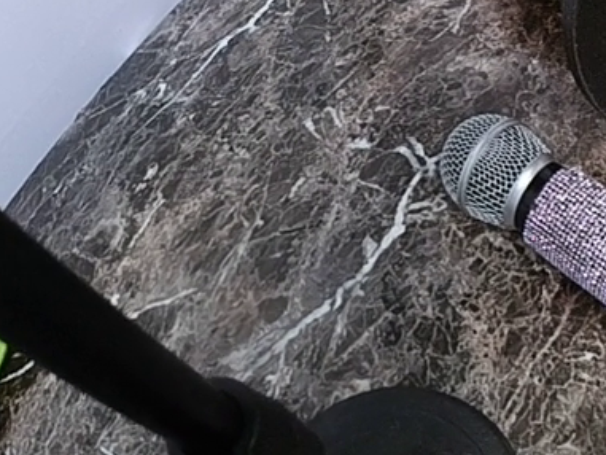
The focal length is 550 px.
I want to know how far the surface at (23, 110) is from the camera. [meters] The z-distance from the camera to the surface at (23, 110) is 0.495 m.
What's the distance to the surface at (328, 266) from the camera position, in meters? The surface at (328, 266) sits 0.285 m from the camera.
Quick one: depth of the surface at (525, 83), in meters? Measured from the camera, the surface at (525, 83) is 0.304 m away.
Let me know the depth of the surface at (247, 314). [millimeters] The surface at (247, 314) appears at a camera distance of 288 mm.
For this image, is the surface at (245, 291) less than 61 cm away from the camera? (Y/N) Y
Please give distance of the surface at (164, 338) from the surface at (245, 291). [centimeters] The surface at (164, 338) and the surface at (245, 291) are 5.5 cm apart.
